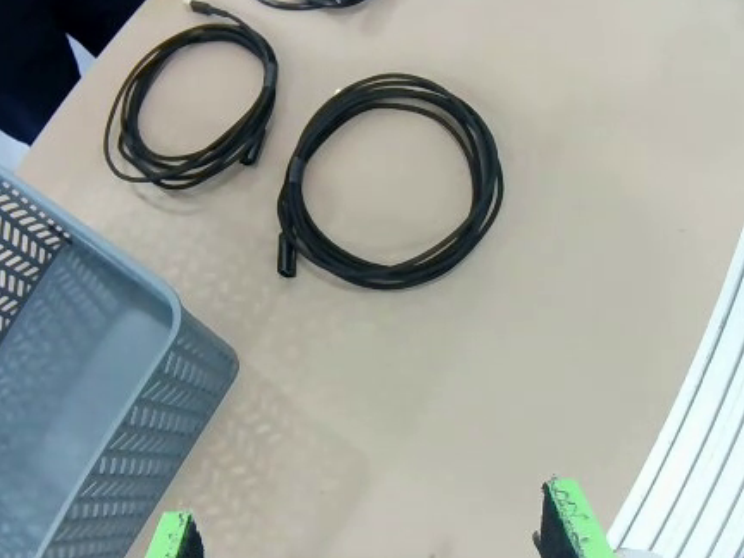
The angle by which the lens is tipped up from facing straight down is 19°.
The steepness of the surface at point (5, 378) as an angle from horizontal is 0°.
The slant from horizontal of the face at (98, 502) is 88°.
